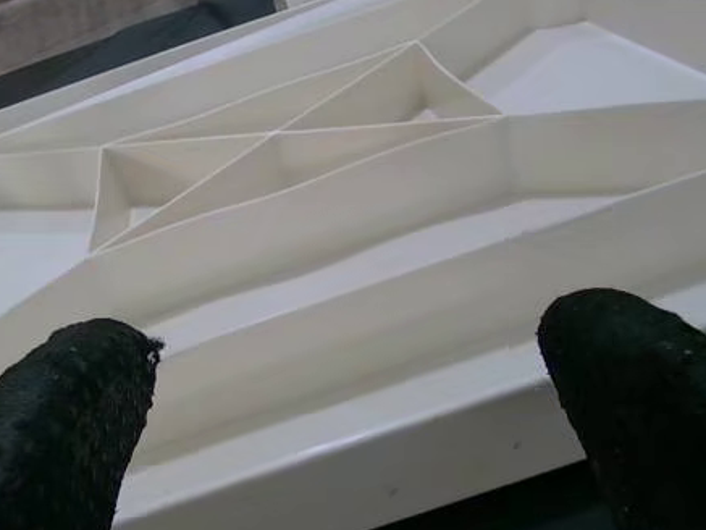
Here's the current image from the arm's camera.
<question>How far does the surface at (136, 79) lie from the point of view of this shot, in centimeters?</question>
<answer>34.0</answer>
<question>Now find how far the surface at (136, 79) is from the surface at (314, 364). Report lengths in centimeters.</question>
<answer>24.7</answer>
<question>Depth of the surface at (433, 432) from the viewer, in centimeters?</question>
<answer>12.9</answer>
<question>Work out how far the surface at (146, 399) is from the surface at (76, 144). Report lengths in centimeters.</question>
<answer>27.2</answer>
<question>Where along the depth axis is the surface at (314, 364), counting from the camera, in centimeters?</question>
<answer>15.0</answer>
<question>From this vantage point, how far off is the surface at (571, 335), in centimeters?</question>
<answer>9.4</answer>
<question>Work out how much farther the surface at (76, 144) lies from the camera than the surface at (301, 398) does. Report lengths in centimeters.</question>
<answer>17.8</answer>
